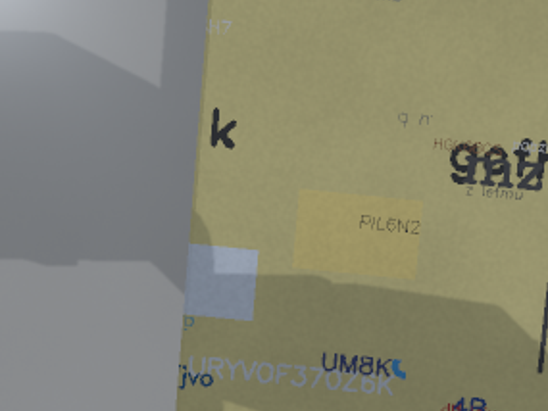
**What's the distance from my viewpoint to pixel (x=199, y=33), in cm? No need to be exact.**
About 22 cm from the camera.

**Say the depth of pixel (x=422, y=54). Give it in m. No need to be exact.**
Pixel (x=422, y=54) sits about 0.13 m away.

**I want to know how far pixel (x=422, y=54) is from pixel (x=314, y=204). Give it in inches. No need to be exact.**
The distance is about 1 in.

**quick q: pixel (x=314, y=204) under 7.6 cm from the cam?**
No.

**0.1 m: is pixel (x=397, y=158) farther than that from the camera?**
Yes.

